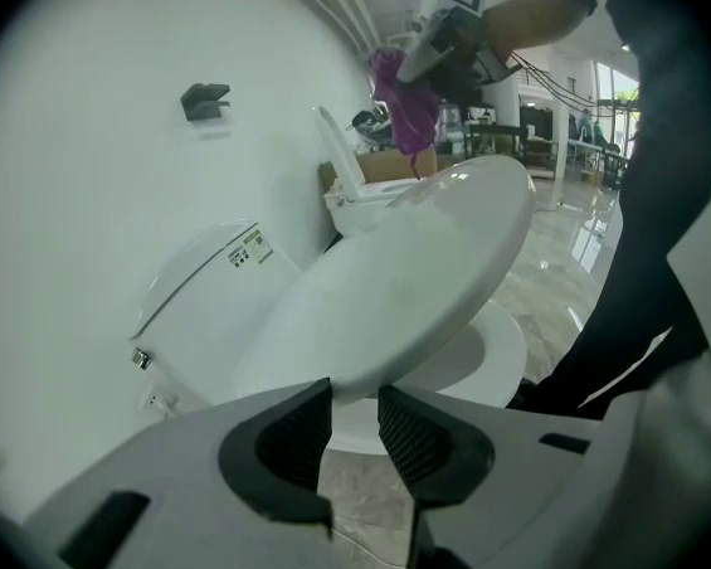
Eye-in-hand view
Q1. Checking: how far is the spot at pixel [271, 179] from my camera right now? In centimeters, please. No need to be exact.
A1. 85 cm

Q2. Depth estimate for the spot at pixel [193, 169], please. In centimeters, please. No need to be exact.
A2. 48 cm

Q3. Which one is closer to the lens, the spot at pixel [370, 165] or the spot at pixel [482, 147], in this image?
A3. the spot at pixel [370, 165]

Q4. What's the straight distance from the spot at pixel [293, 145] over to the spot at pixel [370, 165]? In centimeters, please. No need to be exact.
A4. 51 cm

Q5. Depth estimate for the spot at pixel [278, 251], please. In centimeters, please. No need to be exact.
A5. 49 cm

Q6. How far is the spot at pixel [293, 145] from where the picture was taken? In centimeters, please. No need to be exact.
A6. 99 cm

